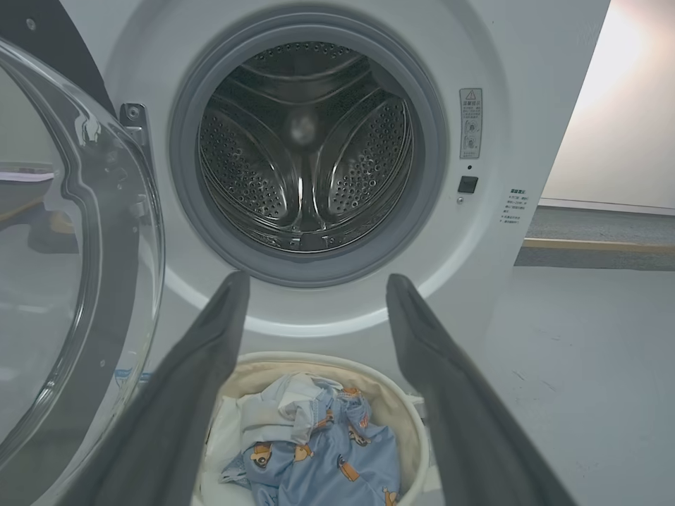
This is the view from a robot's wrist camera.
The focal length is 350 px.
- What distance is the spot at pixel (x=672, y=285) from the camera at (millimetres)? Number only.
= 1276
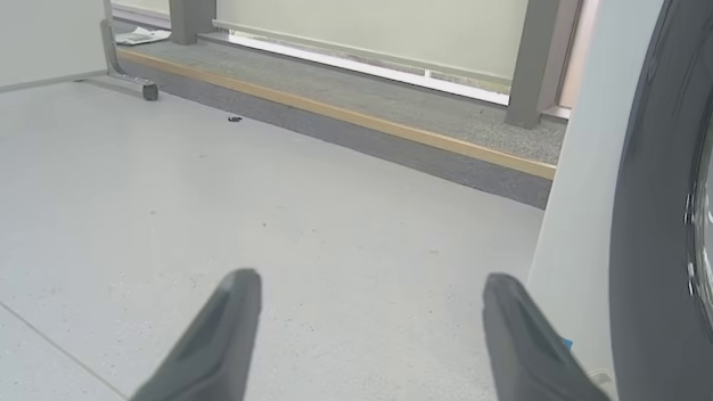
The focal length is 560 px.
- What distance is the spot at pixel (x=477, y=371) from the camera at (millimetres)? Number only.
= 804
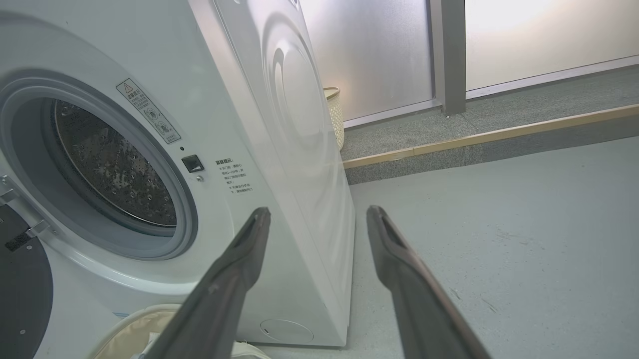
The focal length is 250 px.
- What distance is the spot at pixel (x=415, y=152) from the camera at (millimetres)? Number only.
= 924
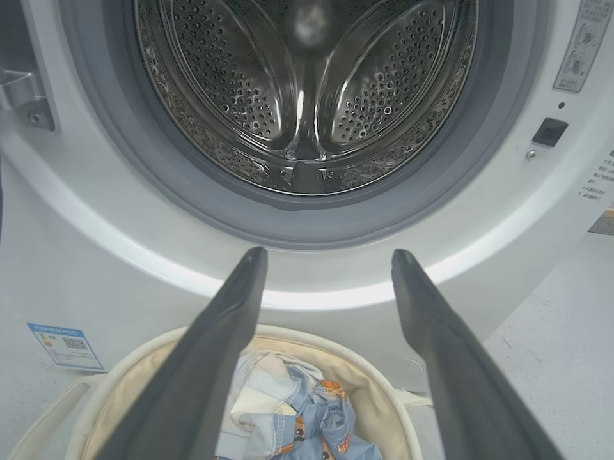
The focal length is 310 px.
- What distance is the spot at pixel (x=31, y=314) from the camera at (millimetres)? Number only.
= 385
